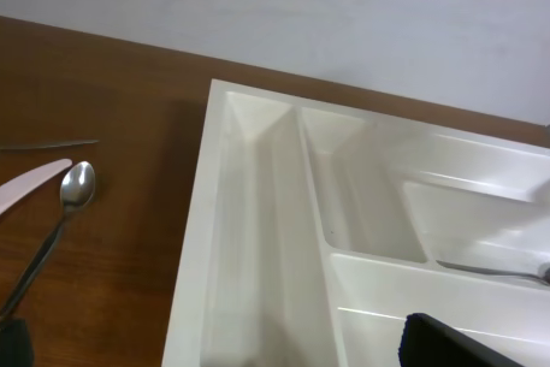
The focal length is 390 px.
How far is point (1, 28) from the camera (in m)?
0.528
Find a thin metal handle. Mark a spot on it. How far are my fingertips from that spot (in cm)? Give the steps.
Where the fingertips would meet: at (215, 336), depth ~ 9.5 cm
Thin metal handle: at (31, 271), depth ~ 26.1 cm
Ahead = object depth - fingertip depth = 26.1 - 9.5 = 16.6 cm
Right of the fingertips ~ -12.5 cm
Down from the fingertips ~ 1.5 cm
Straight-line distance = sqrt(ahead**2 + right**2 + down**2) = sqrt(16.6**2 + (-12.5)**2 + 1.5**2) = 20.8 cm
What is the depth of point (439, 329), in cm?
8.2
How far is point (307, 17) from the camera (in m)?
0.553
